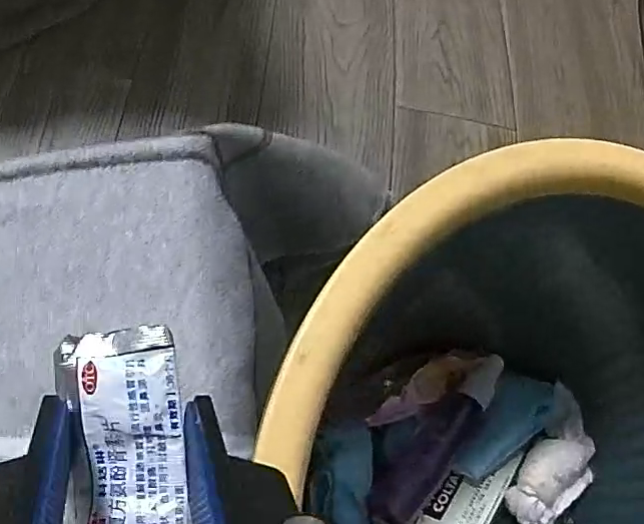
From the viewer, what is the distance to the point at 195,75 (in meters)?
0.537

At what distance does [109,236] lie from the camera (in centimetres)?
22.4

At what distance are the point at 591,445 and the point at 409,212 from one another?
26.6 centimetres

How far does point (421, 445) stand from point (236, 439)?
7.99 inches

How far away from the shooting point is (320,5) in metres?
0.581

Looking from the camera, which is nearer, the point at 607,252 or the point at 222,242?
the point at 222,242

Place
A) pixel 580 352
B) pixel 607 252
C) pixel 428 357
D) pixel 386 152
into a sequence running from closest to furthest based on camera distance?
pixel 607 252, pixel 580 352, pixel 428 357, pixel 386 152

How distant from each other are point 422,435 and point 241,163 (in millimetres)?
207

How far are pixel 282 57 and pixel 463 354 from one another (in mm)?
319

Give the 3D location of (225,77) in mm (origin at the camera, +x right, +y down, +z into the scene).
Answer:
(-81, -167, 538)

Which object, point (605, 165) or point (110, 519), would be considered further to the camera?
point (605, 165)

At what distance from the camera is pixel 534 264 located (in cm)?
26.9

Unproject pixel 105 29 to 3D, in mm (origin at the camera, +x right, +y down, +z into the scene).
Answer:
(-202, -232, 549)

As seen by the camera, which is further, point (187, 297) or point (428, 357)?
point (428, 357)

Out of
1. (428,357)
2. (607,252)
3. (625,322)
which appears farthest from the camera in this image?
(428,357)

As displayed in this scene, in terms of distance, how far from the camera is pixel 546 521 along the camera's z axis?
362 millimetres

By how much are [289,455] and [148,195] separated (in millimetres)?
116

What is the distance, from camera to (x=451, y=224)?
0.208 meters

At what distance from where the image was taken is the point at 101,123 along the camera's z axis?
1.671 ft

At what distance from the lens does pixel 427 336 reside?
36.6 cm

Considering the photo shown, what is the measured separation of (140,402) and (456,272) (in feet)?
0.543

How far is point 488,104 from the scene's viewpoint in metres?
0.555

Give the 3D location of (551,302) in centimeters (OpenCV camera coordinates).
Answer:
(12.2, 2.0, 30.7)
